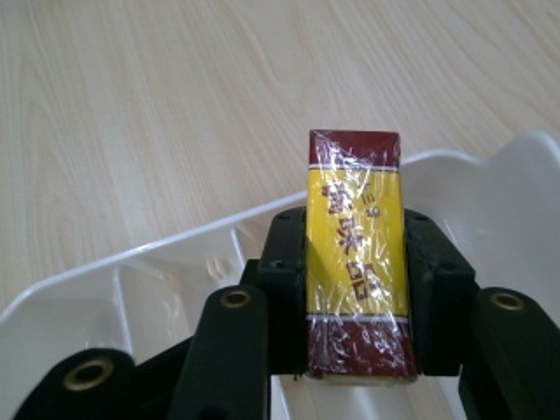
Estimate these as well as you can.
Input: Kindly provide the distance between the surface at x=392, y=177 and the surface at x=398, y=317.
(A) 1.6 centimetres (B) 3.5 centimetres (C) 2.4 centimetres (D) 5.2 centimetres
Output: (B) 3.5 centimetres
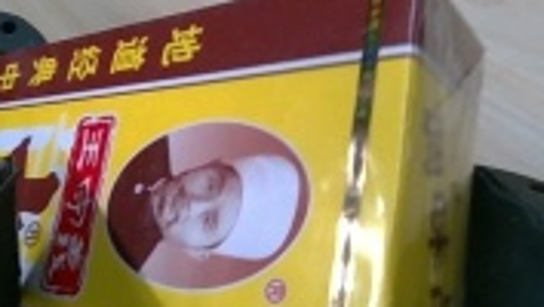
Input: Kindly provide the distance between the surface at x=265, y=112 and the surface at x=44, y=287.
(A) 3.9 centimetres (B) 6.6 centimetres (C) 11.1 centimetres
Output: (A) 3.9 centimetres
